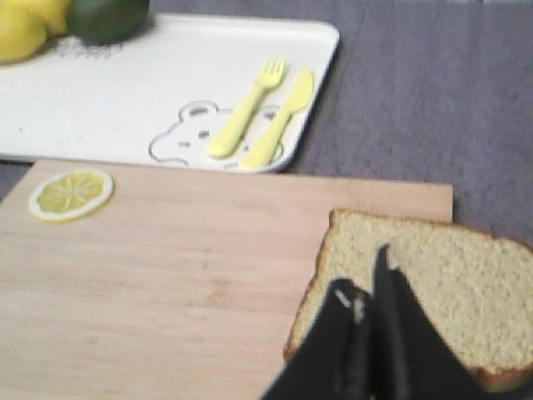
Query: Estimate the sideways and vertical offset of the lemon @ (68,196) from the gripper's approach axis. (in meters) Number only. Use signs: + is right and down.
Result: [-0.217, 0.127]
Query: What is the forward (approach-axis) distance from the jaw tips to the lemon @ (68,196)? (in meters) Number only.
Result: 0.330
